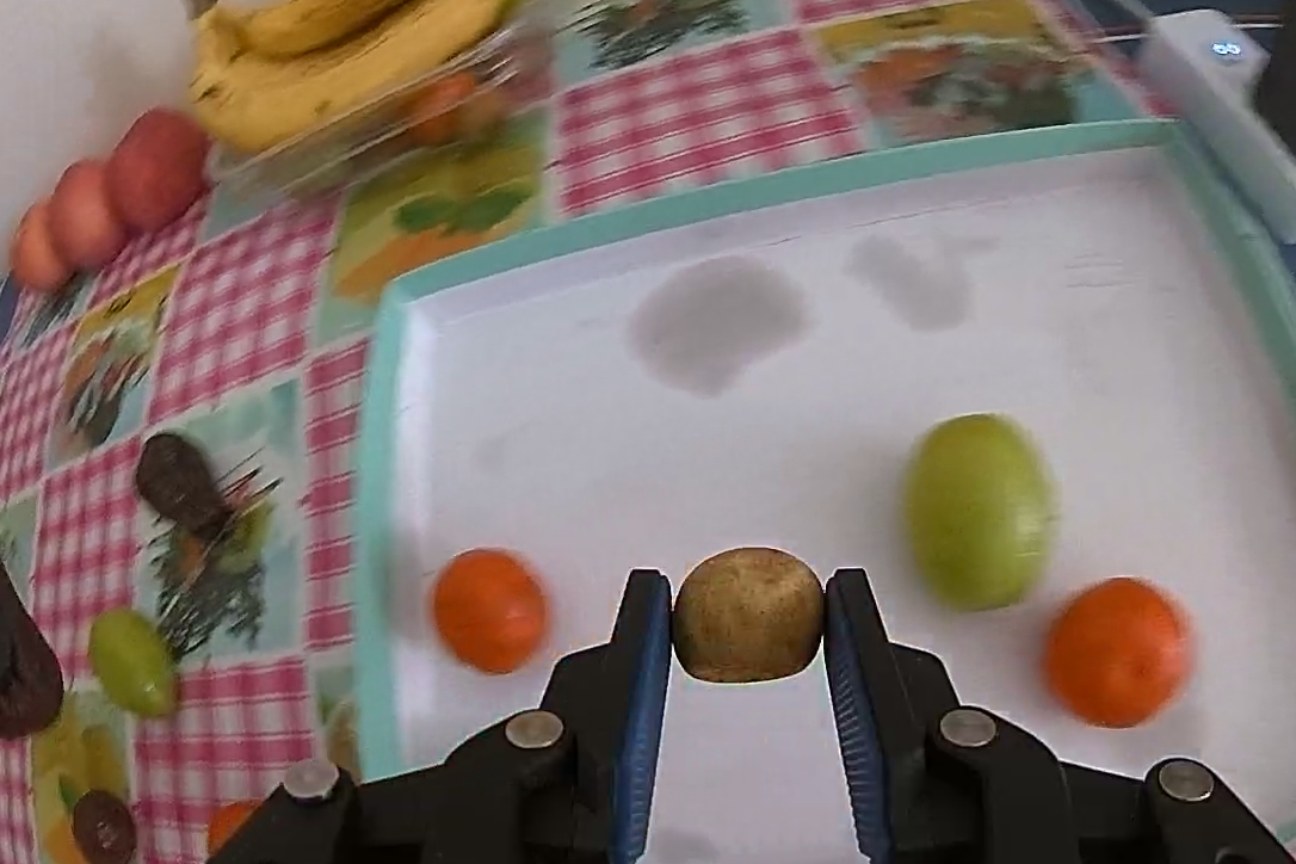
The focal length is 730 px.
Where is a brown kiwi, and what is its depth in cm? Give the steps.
Pixel: (750, 617)
Edge pixels: (747, 547), (747, 684)
Span in the image = 684 - 547 = 137 px
Real span ≈ 2.2 cm
Distance from the camera = focal length × real span / span in the image = 730 × 2.2 / 137 = 11.7 cm
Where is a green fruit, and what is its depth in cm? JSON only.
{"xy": [979, 512], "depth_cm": 16.7}
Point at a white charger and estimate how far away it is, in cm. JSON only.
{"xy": [1257, 110], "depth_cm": 21.9}
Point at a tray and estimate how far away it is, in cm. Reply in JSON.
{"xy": [624, 420], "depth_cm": 23.1}
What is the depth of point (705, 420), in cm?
22.6
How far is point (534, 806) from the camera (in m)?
0.069
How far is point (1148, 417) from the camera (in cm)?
20.2
